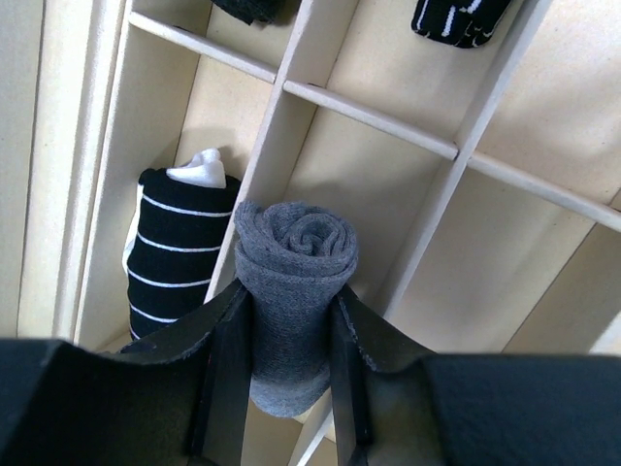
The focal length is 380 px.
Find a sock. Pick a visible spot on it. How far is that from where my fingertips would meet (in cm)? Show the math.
Where the fingertips would meet: at (294, 280), depth ≈ 14.9 cm
Sock: at (460, 23), depth ≈ 11.1 cm
Ahead = object depth - fingertip depth = 11.1 - 14.9 = -3.8 cm
Right of the fingertips ≈ 5.0 cm
Down from the fingertips ≈ -8.0 cm
Total distance = sqrt(ahead^2 + right^2 + down^2) = sqrt((-3.8)^2 + 5.0^2 + (-8.0)^2) = 10.2 cm
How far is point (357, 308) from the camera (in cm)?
10.4
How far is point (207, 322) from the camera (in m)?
0.092
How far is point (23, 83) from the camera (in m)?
0.135
